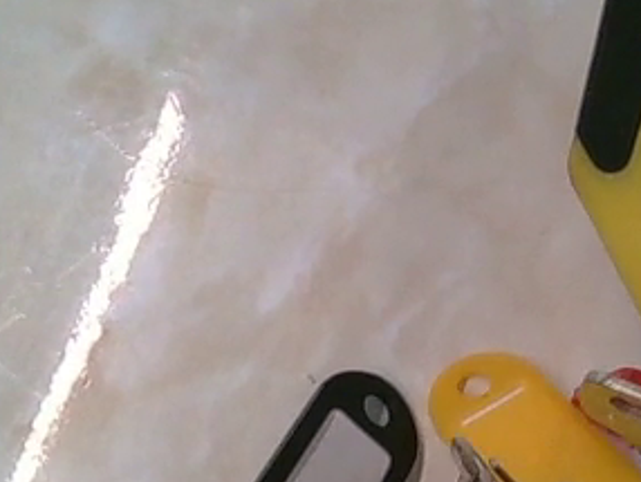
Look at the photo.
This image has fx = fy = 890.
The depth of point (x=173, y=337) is 16.5 cm.
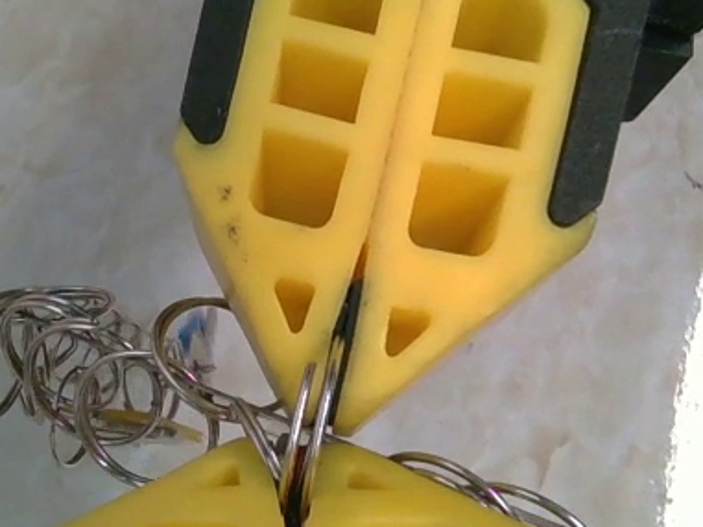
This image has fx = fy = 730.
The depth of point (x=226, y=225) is 8.5 cm.
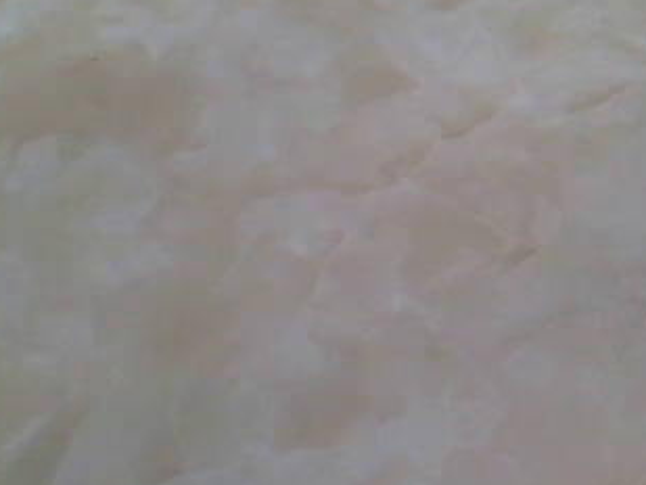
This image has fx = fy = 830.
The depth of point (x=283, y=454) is 20.2 cm.
